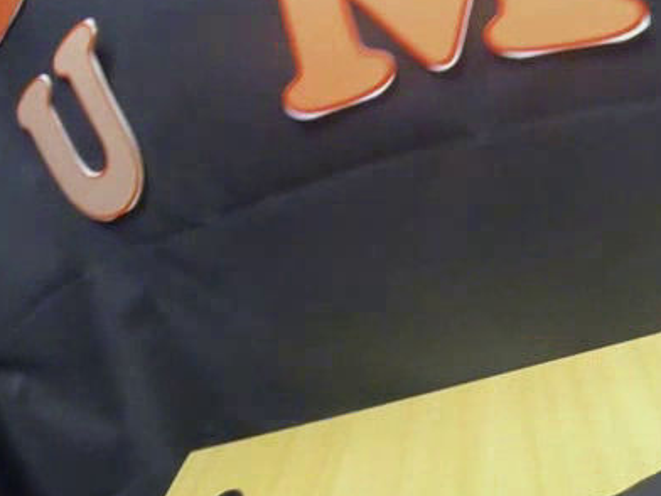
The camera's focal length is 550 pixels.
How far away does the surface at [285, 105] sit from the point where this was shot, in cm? About 57.3 cm.
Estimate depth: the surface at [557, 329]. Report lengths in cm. Approximately 58.5 cm.
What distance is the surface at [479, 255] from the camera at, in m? That's 0.577 m.
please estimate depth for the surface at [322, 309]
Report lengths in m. Estimated at 0.663 m.
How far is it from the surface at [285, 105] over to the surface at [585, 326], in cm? That's roughly 44.8 cm.
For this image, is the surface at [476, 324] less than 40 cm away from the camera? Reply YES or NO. NO
